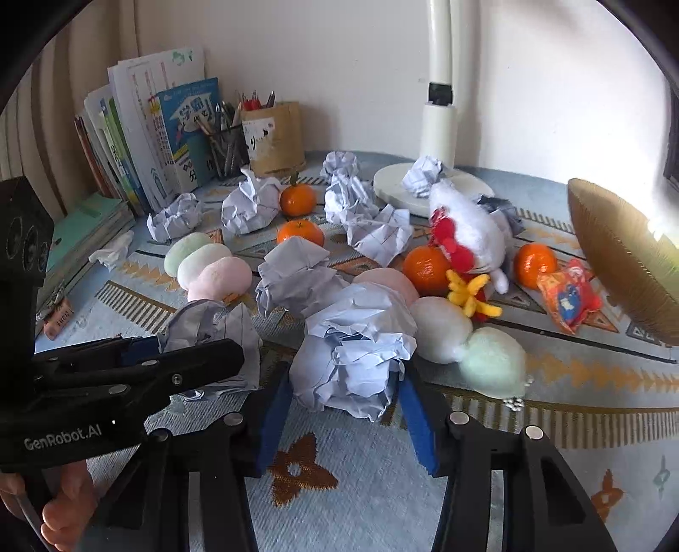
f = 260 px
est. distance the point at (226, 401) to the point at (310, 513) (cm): 8.1
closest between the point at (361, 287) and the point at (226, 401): point at (361, 287)
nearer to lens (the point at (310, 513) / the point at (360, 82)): point at (310, 513)
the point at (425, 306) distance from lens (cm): 13.2
